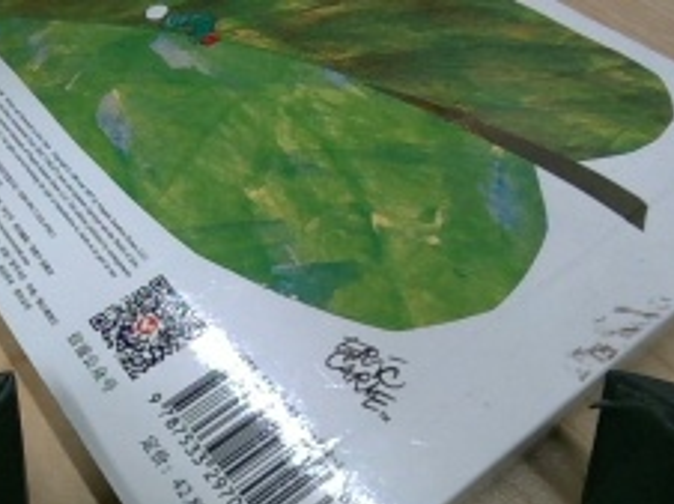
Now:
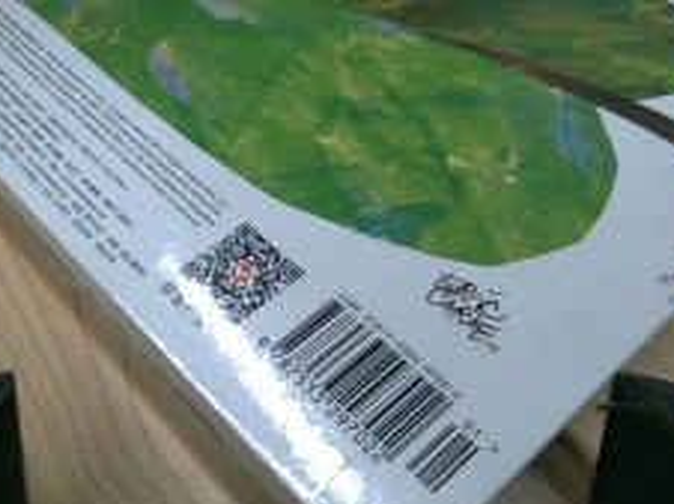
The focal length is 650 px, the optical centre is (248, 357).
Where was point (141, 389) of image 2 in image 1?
hidden
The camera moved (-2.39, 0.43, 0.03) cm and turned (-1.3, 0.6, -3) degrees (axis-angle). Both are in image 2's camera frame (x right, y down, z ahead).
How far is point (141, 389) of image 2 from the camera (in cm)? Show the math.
Same point in image 1: hidden, so can't triangulate
Depth by eye ≈ 11.1 cm
